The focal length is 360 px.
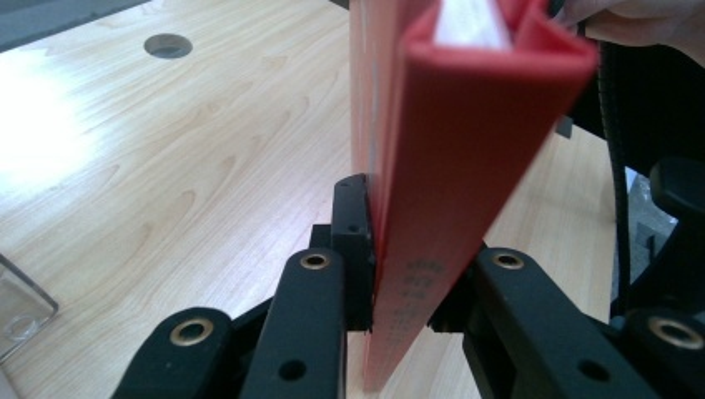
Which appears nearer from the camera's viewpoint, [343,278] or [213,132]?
[343,278]

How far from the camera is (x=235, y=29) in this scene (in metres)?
0.448

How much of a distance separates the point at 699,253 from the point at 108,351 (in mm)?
509

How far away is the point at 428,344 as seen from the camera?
0.262 m

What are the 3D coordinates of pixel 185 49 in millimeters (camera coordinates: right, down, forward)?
(-189, -170, 405)

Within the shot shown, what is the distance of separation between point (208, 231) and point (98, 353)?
10.1 centimetres

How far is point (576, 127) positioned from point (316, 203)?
37.6 centimetres

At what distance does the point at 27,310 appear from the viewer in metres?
0.221

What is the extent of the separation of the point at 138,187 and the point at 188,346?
0.278 meters

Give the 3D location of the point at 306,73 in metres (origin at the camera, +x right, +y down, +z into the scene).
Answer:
(-0.054, -0.147, 0.423)

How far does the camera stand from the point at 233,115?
1.175 feet

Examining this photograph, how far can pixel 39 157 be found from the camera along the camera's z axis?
0.286 m

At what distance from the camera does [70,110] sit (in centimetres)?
32.1

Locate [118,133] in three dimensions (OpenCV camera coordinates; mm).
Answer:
(-206, -58, 316)

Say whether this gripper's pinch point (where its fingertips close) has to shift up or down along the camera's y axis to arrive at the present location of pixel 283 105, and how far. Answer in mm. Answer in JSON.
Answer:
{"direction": "up", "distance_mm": 102}

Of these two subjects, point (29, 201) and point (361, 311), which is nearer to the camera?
point (361, 311)

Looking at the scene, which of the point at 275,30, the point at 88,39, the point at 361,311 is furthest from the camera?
the point at 275,30

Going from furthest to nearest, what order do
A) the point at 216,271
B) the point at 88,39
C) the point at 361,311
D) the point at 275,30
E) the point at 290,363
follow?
1. the point at 275,30
2. the point at 88,39
3. the point at 216,271
4. the point at 361,311
5. the point at 290,363

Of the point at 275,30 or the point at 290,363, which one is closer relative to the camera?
the point at 290,363

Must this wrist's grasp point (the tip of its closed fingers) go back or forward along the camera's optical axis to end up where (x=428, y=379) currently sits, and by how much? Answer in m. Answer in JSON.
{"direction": "forward", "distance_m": 0.135}

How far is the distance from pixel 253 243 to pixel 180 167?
3.85 inches

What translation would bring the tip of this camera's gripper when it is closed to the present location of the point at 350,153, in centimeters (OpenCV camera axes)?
(-1.2, -4.8, 24.9)

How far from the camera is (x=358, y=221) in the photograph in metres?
0.083

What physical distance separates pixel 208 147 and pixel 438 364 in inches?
10.37

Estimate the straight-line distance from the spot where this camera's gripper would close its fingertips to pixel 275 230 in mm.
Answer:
195

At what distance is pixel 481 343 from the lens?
0.241 feet

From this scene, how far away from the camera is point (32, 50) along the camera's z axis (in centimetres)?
35.4
